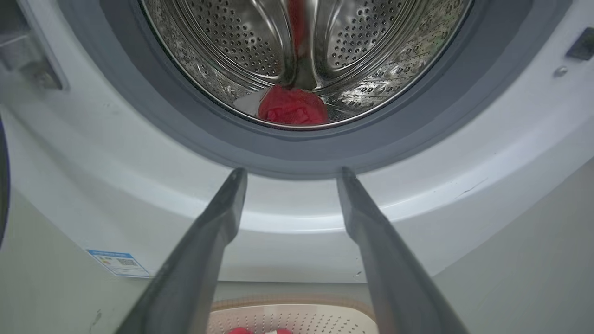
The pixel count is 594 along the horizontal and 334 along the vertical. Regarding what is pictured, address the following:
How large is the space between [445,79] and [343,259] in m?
0.29

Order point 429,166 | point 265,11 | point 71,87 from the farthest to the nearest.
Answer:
point 265,11 → point 429,166 → point 71,87

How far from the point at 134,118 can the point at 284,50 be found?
422 millimetres

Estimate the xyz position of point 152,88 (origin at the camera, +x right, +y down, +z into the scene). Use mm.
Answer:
(-116, -60, 184)

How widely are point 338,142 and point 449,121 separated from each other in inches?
4.30

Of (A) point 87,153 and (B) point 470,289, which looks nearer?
(A) point 87,153

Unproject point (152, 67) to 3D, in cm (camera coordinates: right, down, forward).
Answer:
(-12.8, -8.5, 20.2)

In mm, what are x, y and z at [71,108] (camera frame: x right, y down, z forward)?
(-195, -47, 191)

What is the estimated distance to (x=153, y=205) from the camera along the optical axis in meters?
0.26

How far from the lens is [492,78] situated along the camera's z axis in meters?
0.18

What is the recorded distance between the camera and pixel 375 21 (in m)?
0.51

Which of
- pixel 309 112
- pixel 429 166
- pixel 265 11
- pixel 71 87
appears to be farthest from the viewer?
pixel 265 11

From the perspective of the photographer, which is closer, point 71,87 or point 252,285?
point 71,87

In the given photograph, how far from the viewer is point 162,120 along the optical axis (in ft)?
0.66

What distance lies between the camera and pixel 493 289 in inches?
19.48

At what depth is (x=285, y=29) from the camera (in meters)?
0.51

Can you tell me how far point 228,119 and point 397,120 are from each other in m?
0.19

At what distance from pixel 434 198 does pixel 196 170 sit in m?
0.27

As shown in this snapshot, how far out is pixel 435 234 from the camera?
31.1cm

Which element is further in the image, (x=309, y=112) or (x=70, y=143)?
(x=309, y=112)

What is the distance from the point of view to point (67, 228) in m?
0.30

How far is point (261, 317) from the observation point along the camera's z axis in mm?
336

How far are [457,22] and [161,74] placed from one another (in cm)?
29.1
